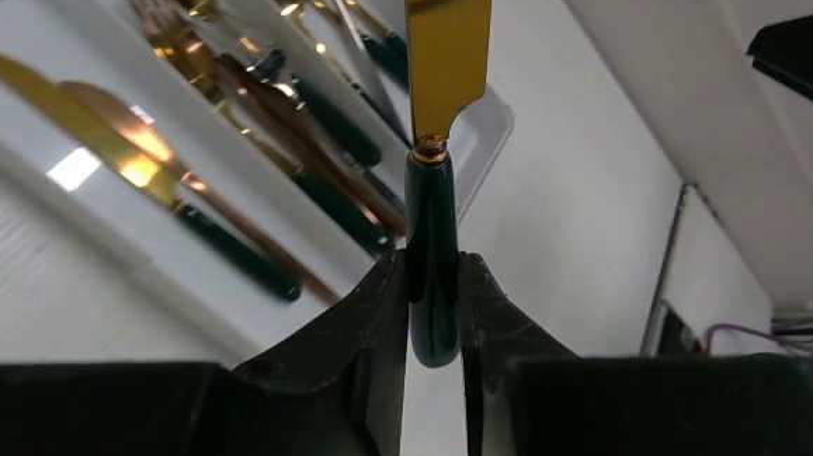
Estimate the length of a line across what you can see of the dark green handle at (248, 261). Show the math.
Actual span ≈ 8.2 cm
Edges: (175, 212), (299, 295)
Apparent span = sqrt((299 - 175)^2 + (295 - 212)^2) = 149 px
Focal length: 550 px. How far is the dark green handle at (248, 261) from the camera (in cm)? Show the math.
Distance from the camera = focal length * actual span / apparent span = 550 * 8.2 / 149 = 30.3 cm
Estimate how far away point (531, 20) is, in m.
0.569
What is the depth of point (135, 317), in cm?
27.3
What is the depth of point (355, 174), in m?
0.369
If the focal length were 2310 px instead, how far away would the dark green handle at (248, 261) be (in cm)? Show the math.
Distance from the camera = focal length * actual span / apparent span = 2310 * 8.2 / 149 = 127.1 cm
